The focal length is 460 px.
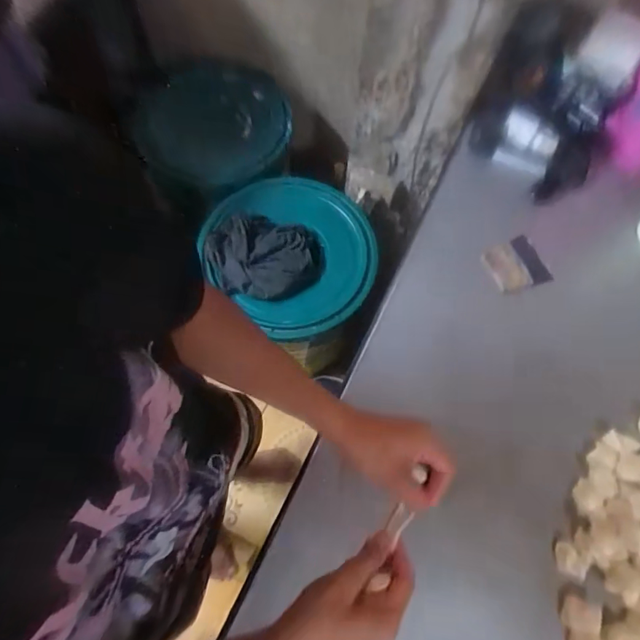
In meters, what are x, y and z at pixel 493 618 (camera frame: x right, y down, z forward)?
(0.238, 0.410, 0.634)

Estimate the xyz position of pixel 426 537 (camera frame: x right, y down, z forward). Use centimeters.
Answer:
(16.5, 33.7, 71.6)

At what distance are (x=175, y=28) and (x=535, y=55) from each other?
0.779m

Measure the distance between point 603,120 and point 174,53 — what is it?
3.069 feet

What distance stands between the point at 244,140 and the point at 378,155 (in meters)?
0.371

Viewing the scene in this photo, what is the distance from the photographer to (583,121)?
81.9 cm

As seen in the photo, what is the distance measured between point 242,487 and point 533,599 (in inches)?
35.43

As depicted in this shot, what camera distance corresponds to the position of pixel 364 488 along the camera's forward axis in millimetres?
648

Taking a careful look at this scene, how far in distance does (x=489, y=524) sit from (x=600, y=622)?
16.5 centimetres

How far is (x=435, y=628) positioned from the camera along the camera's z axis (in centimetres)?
65.5

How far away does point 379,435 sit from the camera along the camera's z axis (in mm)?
456

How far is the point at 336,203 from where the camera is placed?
1104 millimetres

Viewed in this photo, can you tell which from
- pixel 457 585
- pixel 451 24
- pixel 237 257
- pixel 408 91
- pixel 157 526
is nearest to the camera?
pixel 157 526

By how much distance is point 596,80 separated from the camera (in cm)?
77.7

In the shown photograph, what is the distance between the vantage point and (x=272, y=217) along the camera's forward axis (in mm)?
1102

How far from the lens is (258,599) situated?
59.2 centimetres

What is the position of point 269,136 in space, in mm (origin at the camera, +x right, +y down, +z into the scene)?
(-130, -471, 1189)

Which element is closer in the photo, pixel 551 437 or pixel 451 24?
pixel 551 437

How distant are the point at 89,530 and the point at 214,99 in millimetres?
1098

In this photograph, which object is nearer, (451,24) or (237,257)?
(451,24)

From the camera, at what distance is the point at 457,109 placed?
89.8 cm

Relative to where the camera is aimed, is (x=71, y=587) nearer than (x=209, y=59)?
Yes

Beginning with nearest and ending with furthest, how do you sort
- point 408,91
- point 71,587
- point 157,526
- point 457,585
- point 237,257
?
point 71,587 < point 157,526 < point 457,585 < point 408,91 < point 237,257
